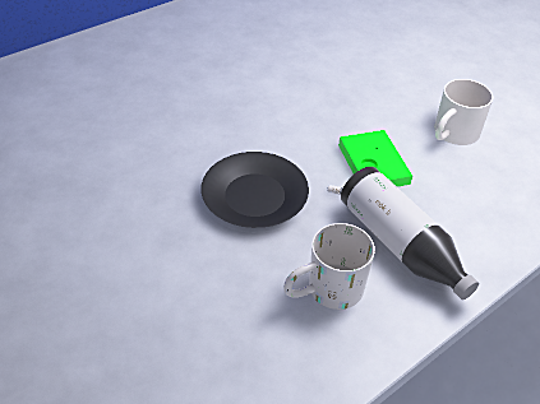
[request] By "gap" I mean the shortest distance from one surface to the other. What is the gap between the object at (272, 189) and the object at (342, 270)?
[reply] 77 mm
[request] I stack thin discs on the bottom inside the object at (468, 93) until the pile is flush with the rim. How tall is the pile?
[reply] 73 mm
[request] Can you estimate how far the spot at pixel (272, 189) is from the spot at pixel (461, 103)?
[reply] 363 mm
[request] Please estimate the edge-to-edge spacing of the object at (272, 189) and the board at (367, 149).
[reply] 79 mm
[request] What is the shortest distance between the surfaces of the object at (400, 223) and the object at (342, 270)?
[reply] 46 mm
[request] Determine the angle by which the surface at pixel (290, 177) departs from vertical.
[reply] 65°
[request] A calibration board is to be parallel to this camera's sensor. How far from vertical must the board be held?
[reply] 46°
